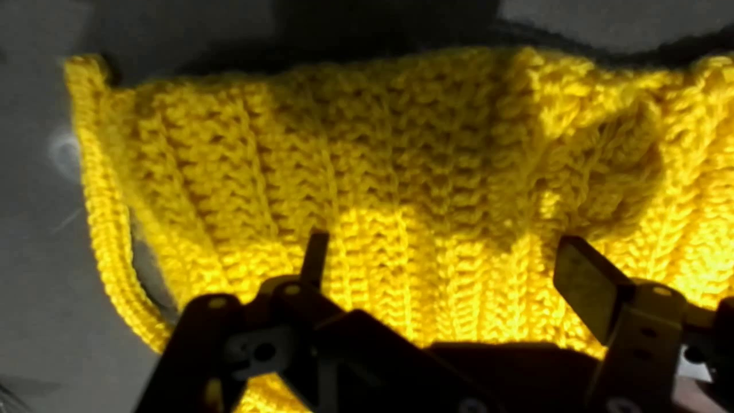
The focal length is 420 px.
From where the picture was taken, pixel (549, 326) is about 18 cm away.
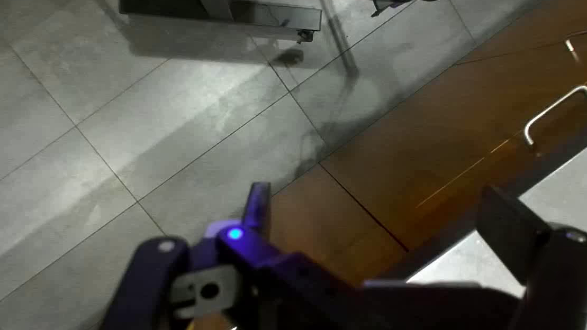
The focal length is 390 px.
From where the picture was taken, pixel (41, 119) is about 121 cm away.
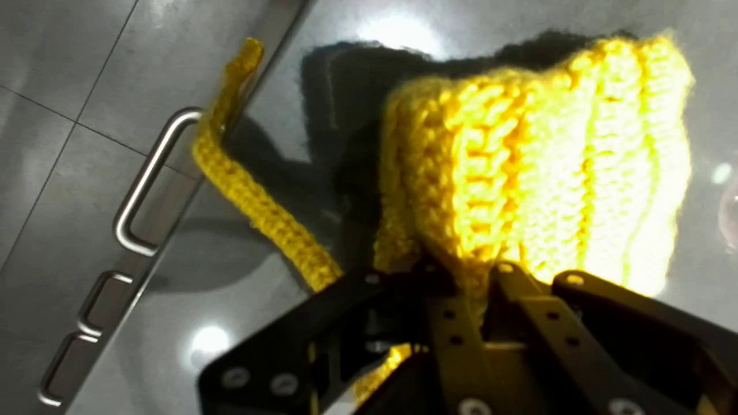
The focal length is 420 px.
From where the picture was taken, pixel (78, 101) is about 92 cm away.
